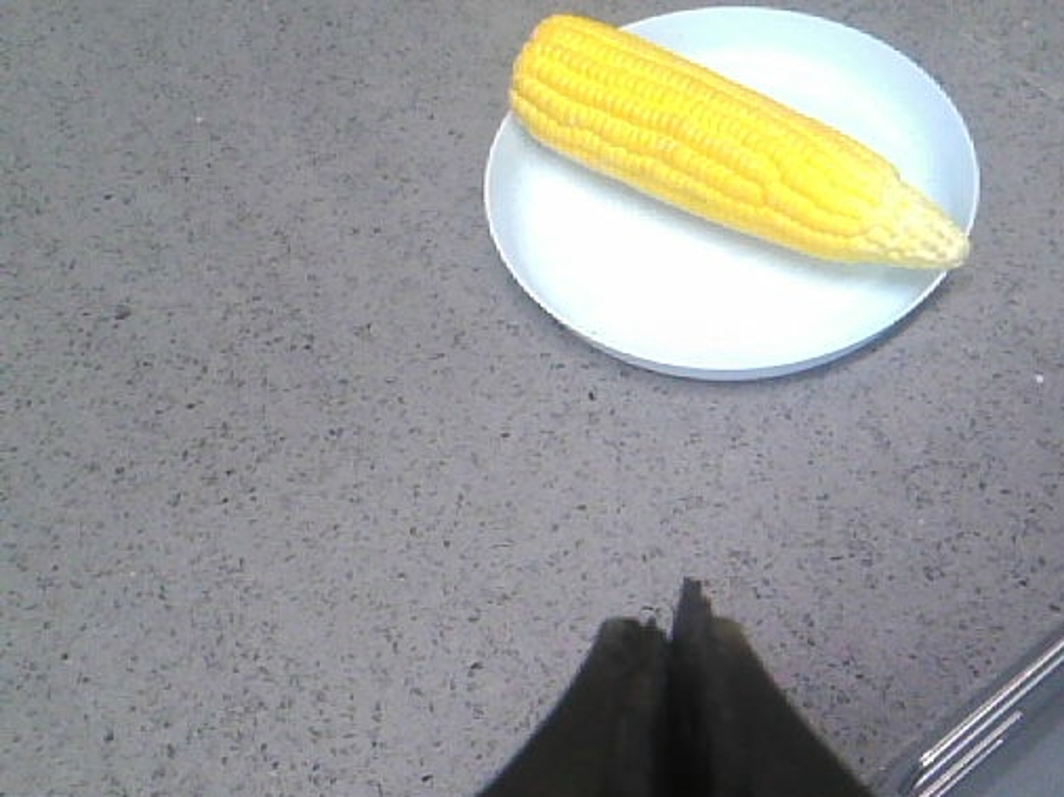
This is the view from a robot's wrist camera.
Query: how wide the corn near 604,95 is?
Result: 46 mm
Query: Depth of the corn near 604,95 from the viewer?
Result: 369 mm
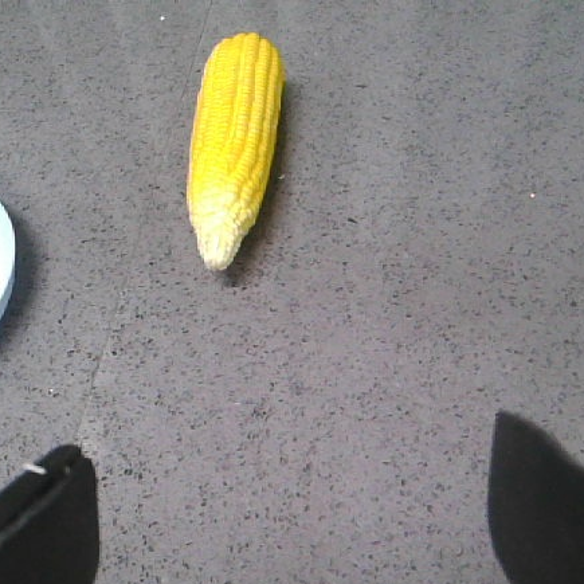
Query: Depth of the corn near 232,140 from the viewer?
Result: 367 mm
